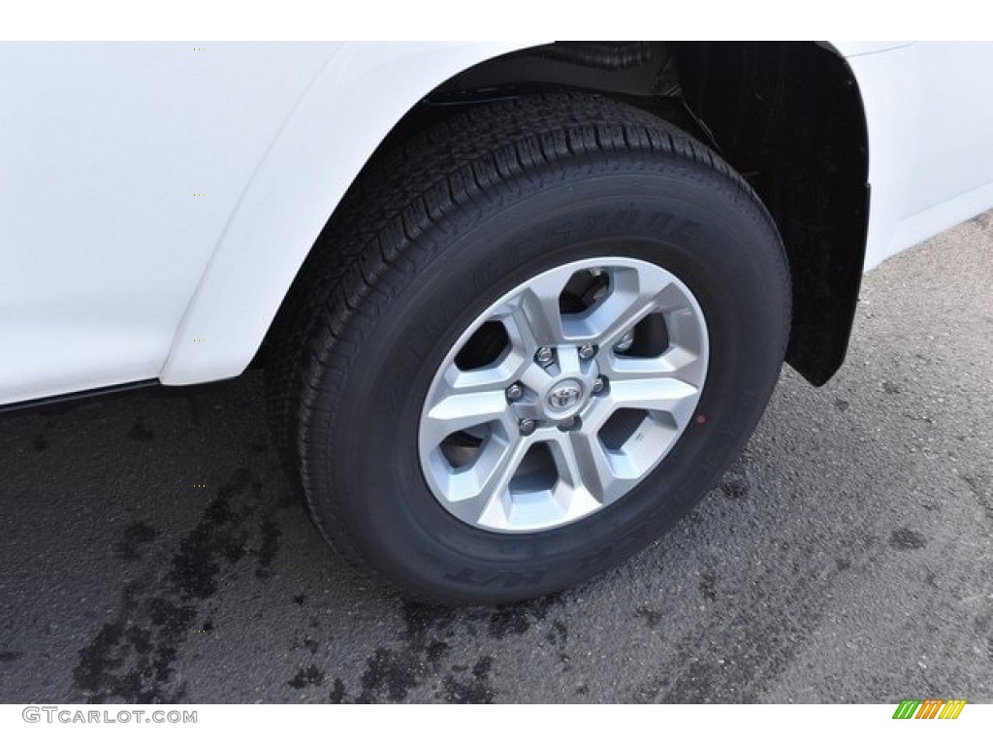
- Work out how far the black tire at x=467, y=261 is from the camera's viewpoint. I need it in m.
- Roughly 1.898 metres
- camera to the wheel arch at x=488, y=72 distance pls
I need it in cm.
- Roughly 205.7 centimetres
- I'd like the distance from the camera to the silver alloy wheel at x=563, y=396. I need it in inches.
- Roughly 83.3 inches
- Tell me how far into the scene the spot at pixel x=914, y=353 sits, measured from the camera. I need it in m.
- Roughly 2.903 metres
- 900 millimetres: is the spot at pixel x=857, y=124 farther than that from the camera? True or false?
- True
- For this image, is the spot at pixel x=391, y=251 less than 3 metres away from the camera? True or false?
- True
